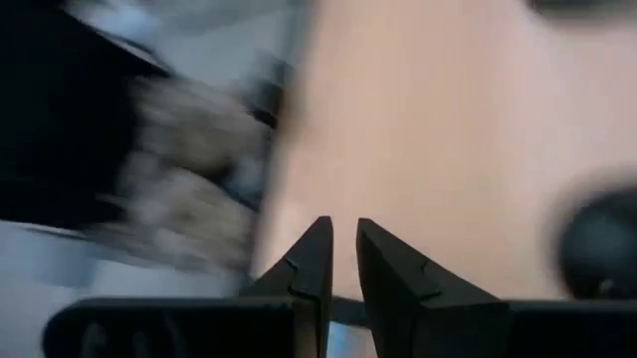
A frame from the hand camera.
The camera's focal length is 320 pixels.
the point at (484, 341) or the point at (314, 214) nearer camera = point at (484, 341)
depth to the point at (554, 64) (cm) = 30.7
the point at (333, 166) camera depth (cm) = 37.4
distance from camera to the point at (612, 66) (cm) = 28.6
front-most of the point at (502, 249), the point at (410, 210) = point at (502, 249)
